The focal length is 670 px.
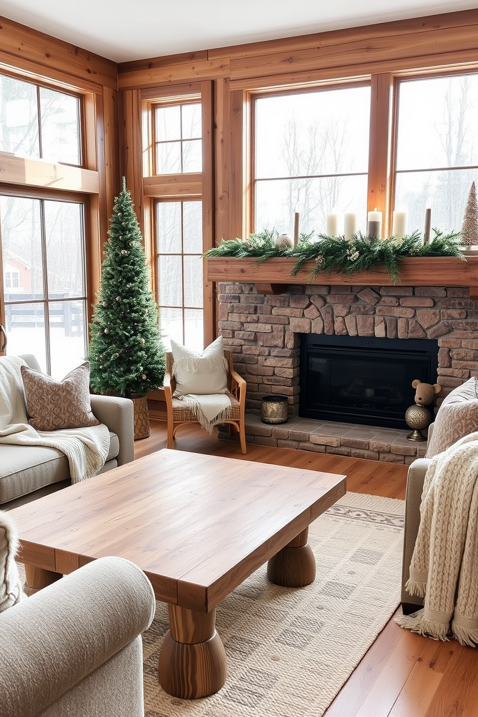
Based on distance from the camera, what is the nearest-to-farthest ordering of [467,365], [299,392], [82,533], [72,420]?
[82,533]
[72,420]
[467,365]
[299,392]

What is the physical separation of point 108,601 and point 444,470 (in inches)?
58.1

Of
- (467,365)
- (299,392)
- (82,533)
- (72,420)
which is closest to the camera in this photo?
(82,533)

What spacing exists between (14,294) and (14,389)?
1.27m

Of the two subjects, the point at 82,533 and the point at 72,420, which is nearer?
the point at 82,533

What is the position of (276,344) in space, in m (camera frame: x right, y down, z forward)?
(0.29, -0.11, 5.27)

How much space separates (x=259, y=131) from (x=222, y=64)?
0.60m

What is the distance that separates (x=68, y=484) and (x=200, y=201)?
2.90 meters

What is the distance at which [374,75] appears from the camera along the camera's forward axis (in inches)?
187

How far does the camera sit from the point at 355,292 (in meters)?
4.93

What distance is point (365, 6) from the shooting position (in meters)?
4.38

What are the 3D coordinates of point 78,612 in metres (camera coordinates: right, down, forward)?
(-0.34, 0.54, 1.45)

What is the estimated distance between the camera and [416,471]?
8.69 feet

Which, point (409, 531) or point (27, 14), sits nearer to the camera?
point (409, 531)

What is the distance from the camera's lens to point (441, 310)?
462cm

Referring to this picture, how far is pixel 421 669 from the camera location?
2.36 m

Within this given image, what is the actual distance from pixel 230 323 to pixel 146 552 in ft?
10.8

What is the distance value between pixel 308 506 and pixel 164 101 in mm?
4147

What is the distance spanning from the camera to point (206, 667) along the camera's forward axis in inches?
86.8

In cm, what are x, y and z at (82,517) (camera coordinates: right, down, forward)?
(-60, 61, 260)

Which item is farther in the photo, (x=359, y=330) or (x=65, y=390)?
(x=359, y=330)

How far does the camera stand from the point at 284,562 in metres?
2.94

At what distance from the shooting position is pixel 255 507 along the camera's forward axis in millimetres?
2721
